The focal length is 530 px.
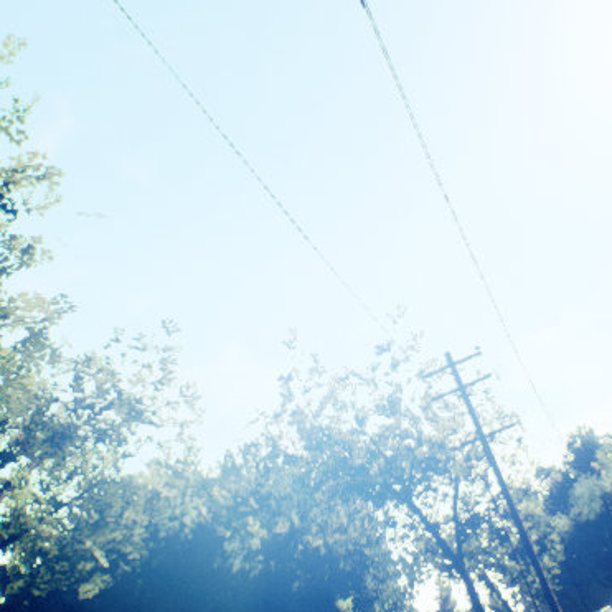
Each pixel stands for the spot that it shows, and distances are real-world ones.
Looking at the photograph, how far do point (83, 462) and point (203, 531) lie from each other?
48.1 meters

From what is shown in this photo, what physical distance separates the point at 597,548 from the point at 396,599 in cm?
2675

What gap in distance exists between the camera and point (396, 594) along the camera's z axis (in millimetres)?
69327

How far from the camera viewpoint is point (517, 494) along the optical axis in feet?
133

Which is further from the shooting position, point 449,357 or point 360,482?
point 360,482

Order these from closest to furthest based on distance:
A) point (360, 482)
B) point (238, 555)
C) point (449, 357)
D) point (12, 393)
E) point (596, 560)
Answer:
1. point (12, 393)
2. point (449, 357)
3. point (360, 482)
4. point (238, 555)
5. point (596, 560)

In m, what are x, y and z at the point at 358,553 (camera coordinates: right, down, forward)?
(7.41, 32.99, 68.91)

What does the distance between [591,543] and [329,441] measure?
40996 mm

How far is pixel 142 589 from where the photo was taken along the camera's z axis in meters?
54.6

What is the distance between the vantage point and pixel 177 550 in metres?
62.2

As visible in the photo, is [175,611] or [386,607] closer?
[175,611]

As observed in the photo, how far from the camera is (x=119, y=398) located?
22.6 meters

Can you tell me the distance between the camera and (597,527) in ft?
193

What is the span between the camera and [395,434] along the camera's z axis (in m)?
39.5

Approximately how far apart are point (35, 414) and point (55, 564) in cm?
485

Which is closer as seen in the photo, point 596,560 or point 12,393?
point 12,393

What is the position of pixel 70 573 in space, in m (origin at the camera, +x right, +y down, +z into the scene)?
(-7.22, 8.43, 17.34)

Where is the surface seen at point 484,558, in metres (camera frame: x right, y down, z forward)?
(18.60, 26.18, 52.13)

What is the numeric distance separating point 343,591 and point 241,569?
52.6ft

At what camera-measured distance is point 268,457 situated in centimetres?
6783

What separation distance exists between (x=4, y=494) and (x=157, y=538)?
4593 centimetres

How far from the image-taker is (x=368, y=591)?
67751 millimetres

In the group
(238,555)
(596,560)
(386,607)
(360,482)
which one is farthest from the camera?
(386,607)
